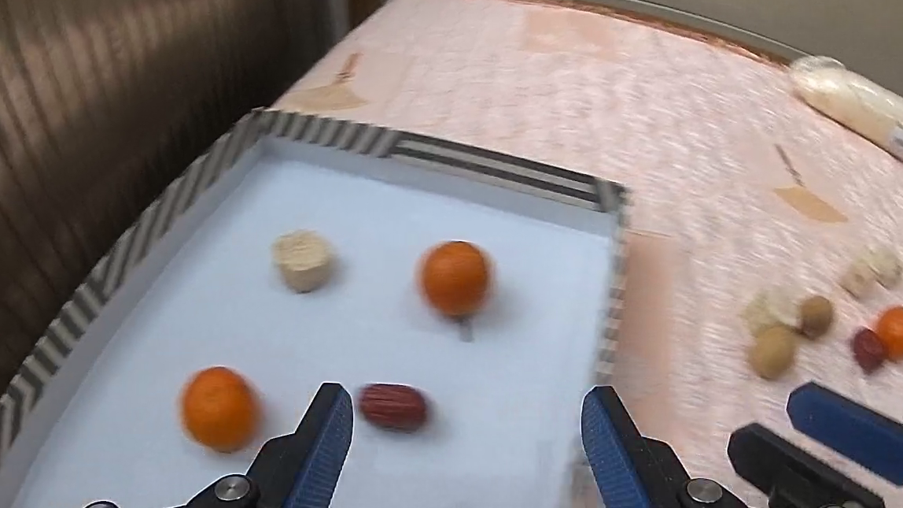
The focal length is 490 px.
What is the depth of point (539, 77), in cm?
38.7
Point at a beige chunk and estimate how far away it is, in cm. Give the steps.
Location: (303, 254)
Endpoints: (279, 272), (330, 247)
Span in the image = sqrt((330 - 279)^2 + (272 - 247)^2) = 57 px
Real span: about 2.7 cm
Depth = focal length * real span / span in the image = 490 * 2.7 / 57 = 23.2 cm
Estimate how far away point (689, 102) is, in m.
0.387
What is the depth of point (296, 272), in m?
0.213
